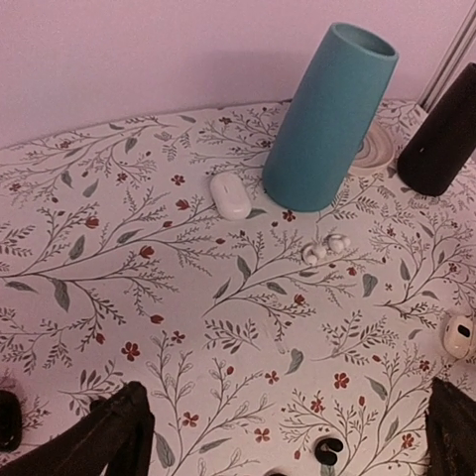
In the picture from the camera on the wrist, what's the up/down difference between the teal cup and the gripper's direction line? Answer in inches. No need to be exact.
up 3
From the fingertips, how would one move along the gripper's axes to arrive at the black cylinder? Answer in inches. No need to be exact.
right 9, up 1, forward 15
Can you see if the teal cup is left of the fingertips?
no
Distance from the jaw tips to the teal cup along the approach axis? Answer in inches. No need to be exact.
10
